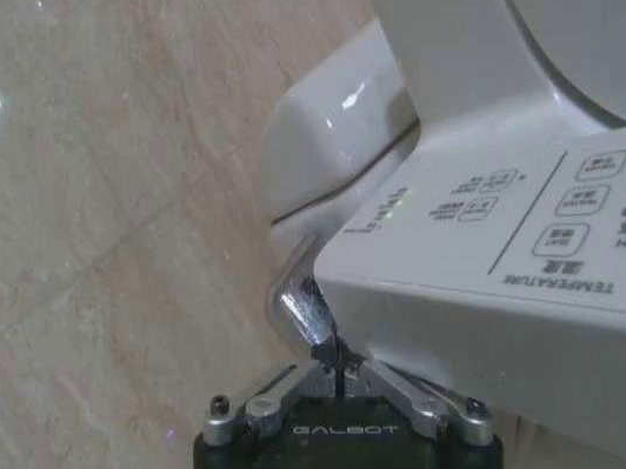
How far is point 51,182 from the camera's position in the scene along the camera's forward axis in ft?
1.046

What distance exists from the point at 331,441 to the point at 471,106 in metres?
0.120

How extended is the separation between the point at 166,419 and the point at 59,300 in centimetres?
11.2

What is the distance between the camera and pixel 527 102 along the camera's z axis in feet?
0.484

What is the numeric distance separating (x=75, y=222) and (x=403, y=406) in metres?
0.304

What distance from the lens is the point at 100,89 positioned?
1.160 ft

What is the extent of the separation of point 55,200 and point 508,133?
33.4 centimetres

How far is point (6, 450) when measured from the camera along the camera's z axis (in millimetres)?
276

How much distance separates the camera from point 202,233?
380mm

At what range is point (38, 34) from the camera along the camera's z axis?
33.8 centimetres

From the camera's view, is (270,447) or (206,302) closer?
(270,447)

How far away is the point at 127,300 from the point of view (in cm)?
33.0

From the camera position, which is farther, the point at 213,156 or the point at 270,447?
the point at 213,156

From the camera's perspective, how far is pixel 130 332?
32.7 centimetres

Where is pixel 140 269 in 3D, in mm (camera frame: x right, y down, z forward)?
(-152, 23, 339)

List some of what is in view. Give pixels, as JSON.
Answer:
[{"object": "panel", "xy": [553, 252]}]

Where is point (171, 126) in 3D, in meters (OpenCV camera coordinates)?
(-0.141, -0.080, 0.381)

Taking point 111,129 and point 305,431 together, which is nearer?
point 305,431
